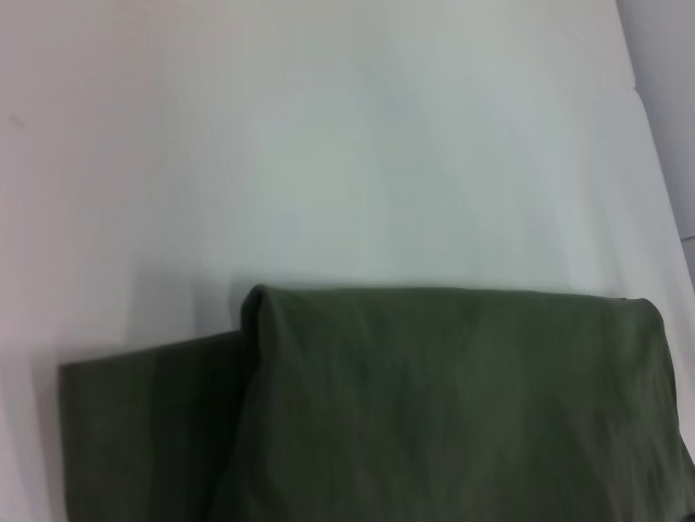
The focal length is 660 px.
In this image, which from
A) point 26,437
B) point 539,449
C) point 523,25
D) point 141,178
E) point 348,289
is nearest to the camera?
point 26,437

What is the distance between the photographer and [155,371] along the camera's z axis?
0.211 meters

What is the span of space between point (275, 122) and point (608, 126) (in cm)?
52.0

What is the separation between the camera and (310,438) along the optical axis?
22.7 centimetres

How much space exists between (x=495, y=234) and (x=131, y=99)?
0.859 feet

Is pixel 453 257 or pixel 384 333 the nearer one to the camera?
pixel 384 333

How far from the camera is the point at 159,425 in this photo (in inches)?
8.14

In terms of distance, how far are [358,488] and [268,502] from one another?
0.047 meters

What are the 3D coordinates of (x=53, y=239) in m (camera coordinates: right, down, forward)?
(-0.086, -0.008, 0.201)

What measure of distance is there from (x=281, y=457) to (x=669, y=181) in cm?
78.1

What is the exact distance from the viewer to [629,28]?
34.39 inches

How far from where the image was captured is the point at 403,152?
1.193ft

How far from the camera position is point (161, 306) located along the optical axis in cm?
22.2

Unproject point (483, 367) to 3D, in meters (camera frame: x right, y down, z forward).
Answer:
(0.072, 0.051, 0.332)

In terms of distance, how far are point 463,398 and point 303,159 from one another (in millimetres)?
133

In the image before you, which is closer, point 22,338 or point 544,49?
point 22,338

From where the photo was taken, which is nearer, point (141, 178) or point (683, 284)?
point (141, 178)

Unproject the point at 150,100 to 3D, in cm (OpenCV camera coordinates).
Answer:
(-6.9, -5.9, 24.1)

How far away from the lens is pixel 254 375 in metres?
0.223

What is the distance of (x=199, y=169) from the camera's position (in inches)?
9.83

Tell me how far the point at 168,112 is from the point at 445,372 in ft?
0.539

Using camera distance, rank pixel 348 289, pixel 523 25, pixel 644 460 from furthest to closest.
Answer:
1. pixel 523 25
2. pixel 644 460
3. pixel 348 289

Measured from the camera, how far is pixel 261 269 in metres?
0.260
